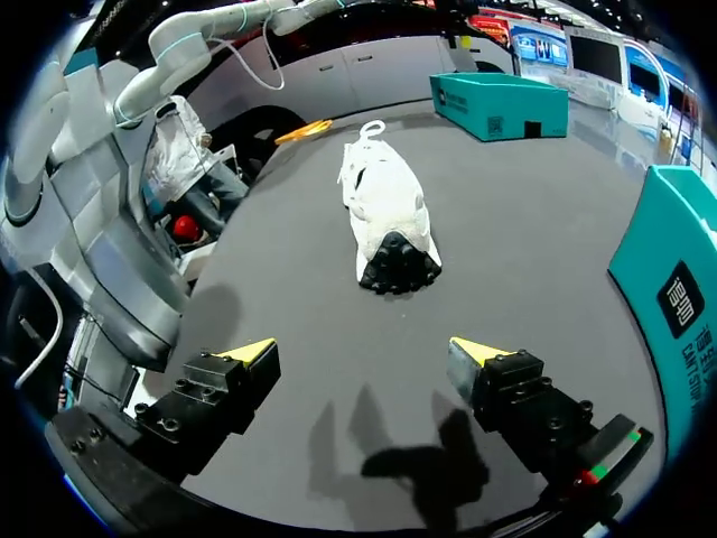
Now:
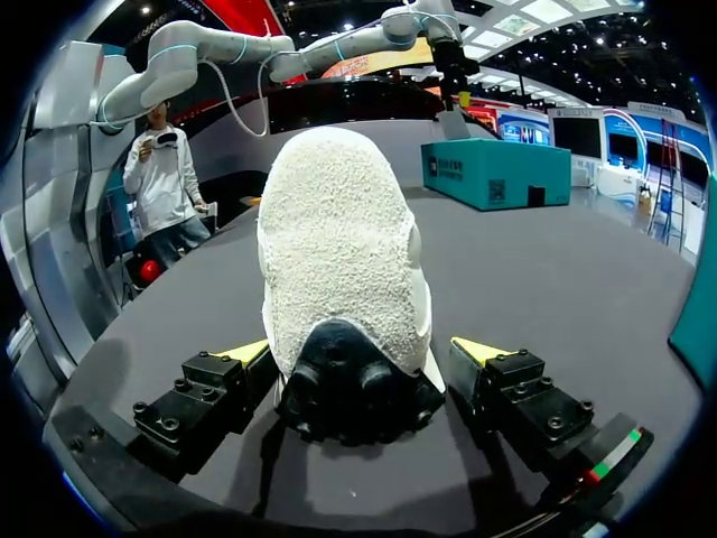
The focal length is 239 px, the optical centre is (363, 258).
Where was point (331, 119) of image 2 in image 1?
[332, 44]
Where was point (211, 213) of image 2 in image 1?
[229, 155]
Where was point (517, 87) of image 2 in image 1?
[528, 1]
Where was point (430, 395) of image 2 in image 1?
[433, 269]
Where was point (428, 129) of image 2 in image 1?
[436, 47]
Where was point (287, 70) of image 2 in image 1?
[290, 24]
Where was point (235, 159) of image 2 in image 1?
[243, 99]
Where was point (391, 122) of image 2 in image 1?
[396, 41]
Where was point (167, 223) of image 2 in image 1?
[194, 179]
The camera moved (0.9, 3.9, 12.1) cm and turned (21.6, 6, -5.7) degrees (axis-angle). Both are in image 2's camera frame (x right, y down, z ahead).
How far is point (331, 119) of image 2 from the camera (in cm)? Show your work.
Match in image 1: (332, 44)
Lens distortion: too large to triangulate
Estimated depth ≈ 225.4 cm
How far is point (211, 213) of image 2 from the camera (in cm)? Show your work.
Match in image 1: (229, 155)
Lens distortion: too large to triangulate
Estimated depth ≈ 196.7 cm
